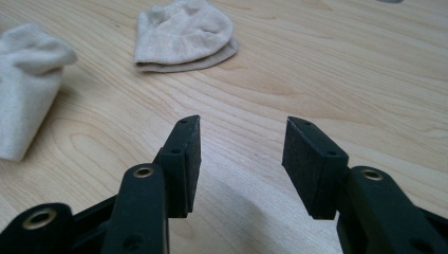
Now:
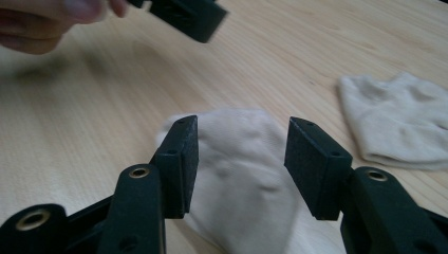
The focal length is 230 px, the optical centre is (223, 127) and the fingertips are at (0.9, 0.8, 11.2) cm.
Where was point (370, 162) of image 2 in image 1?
[147, 73]
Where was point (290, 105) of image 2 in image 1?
[88, 46]
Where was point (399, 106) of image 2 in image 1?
[174, 22]
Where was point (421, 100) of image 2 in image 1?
[191, 13]
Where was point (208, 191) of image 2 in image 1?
out of view
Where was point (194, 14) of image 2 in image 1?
out of view
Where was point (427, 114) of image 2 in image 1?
[194, 23]
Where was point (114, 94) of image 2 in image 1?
out of view
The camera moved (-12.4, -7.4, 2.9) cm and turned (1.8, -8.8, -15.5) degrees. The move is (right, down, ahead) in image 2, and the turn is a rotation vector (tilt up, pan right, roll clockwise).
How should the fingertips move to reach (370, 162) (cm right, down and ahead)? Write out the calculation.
Same point in image 1: (147, 73)
Lens distortion: small
With the camera's turn undone = (147, 73) rotated by (-1.8, 8.8, 15.5) degrees = (200, 69)
Parallax in x = 200 - 370 = -170 px
Pixels from centre = 200 - 223 = -23 px
Depth = (focal length * move right - pixels from centre * move ahead) / parallax = (230 * (-12.4) - (-23) * 2.9) / (-170) = (-2852 - (-66.7)) / (-170) = -2785.3 / (-170) = 16.4 cm
Right of the camera = (x - centre x) * depth / focal length = (370 - 223) * 16.4 / 230 = 10.5 cm
Down from the camera = (y - centre y) * depth / focal length = (162 - 127) * 16.4 / 230 = 2.5 cm
Offset = (right, down, depth) - fingertips = (10.5, 2.5, 16.4) - (0.9, 0.8, 11.2) = (9.6, 1.7, 5.2) cm
Between the fingers? no
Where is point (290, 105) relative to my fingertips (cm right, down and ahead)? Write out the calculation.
Same point in image 1: (88, 46)
Lens distortion: small
With the camera's turn undone = (88, 46) rotated by (-1.8, 8.8, 15.5) degrees = (156, 33)
Parallax in x = 156 - 290 = -134 px
Pixels from centre = 156 - 223 = -67 px
Depth = (focal length * move right - pixels from centre * move ahead) / parallax = (230 * (-12.4) - (-67) * 2.9) / (-134) = (-2852 - (-194.3)) / (-134) = -2657.7 / (-134) = 19.8 cm
Right of the camera = (x - centre x) * depth / focal length = (290 - 223) * 19.8 / 230 = 5.8 cm
Down from the camera = (y - centre y) * depth / focal length = (105 - 127) * 19.8 / 230 = -1.9 cm
Offset = (right, down, depth) - fingertips = (5.8, -1.9, 19.8) - (0.9, 0.8, 11.2) = (4.9, -2.7, 8.6) cm
Between the fingers? no
